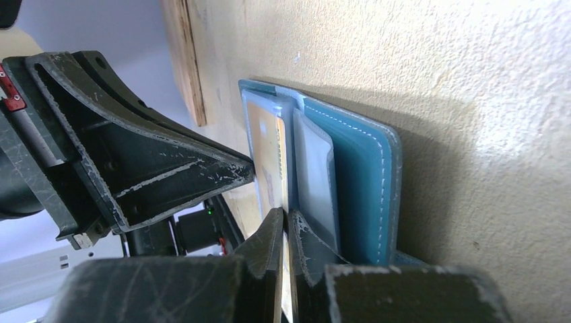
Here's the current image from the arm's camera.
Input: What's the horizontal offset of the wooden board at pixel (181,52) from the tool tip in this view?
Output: 14.7 cm to the left.
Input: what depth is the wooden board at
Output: 39.6 cm.
